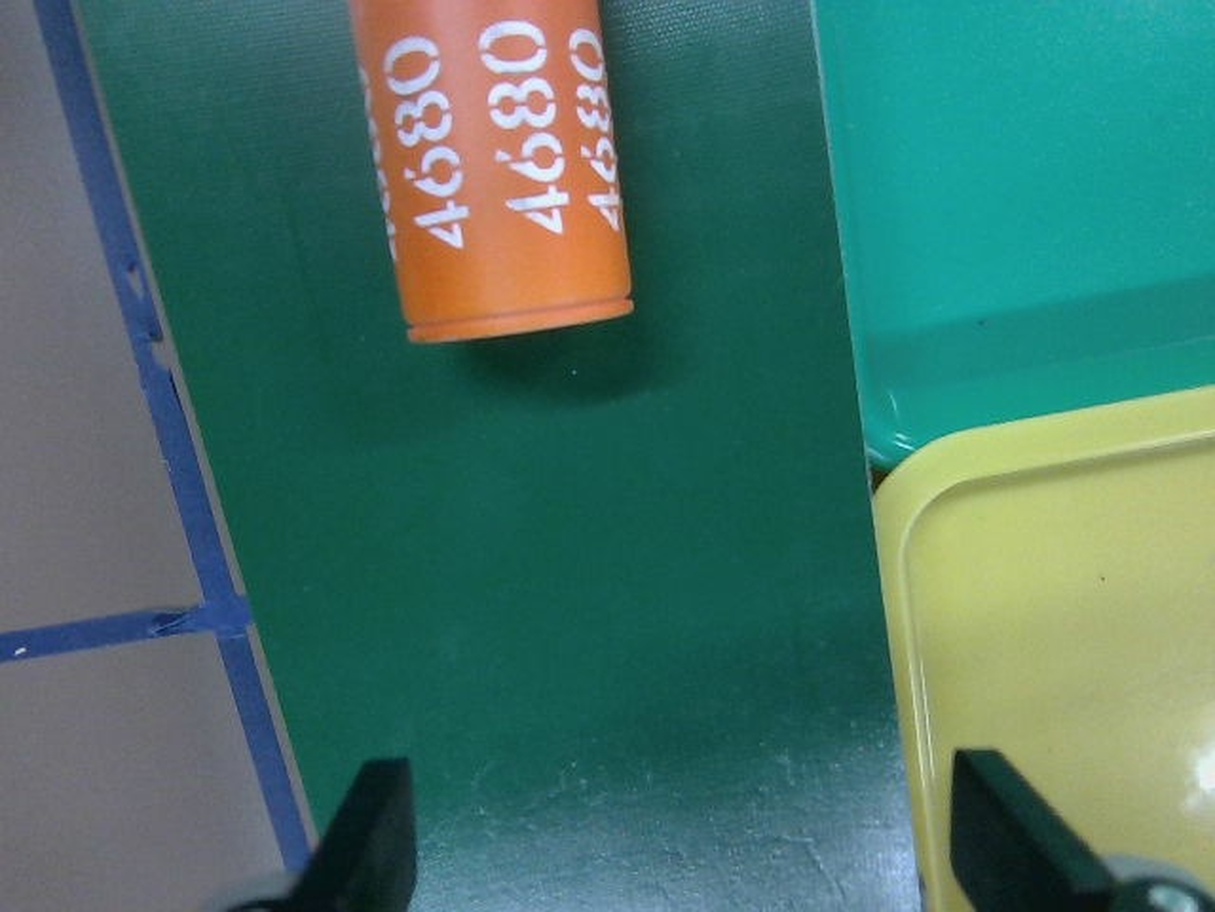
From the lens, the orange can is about fifteen centimetres away.
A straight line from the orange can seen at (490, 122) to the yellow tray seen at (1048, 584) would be twenty-three centimetres long.
